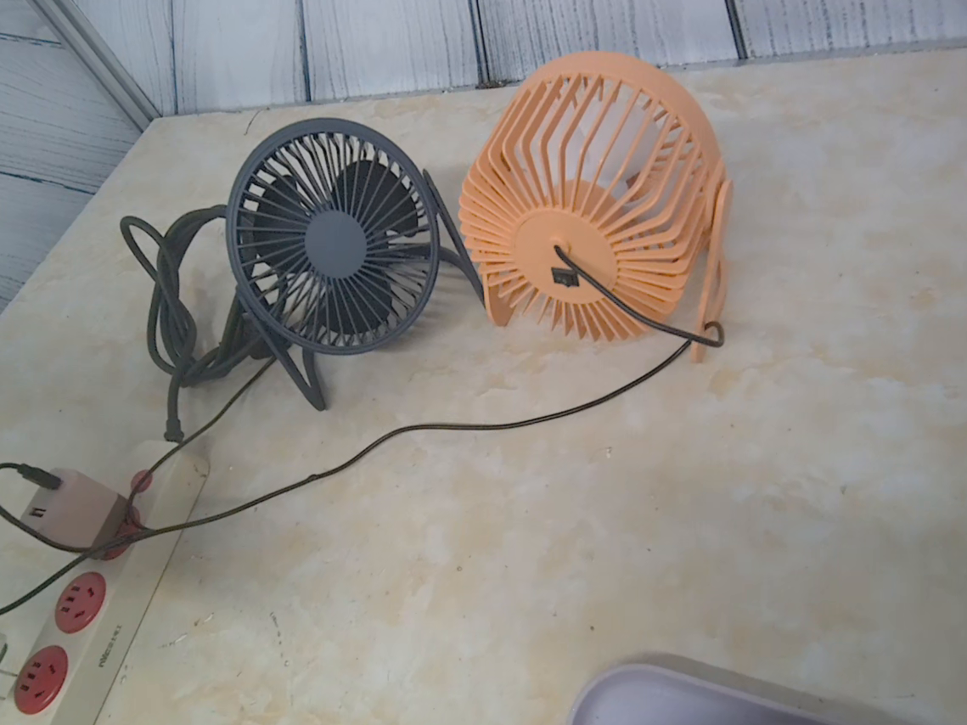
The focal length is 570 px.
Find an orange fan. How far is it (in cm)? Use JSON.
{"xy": [599, 170], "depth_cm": 28.7}
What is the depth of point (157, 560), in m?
0.380
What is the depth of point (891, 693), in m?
0.238
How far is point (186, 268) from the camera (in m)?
0.541
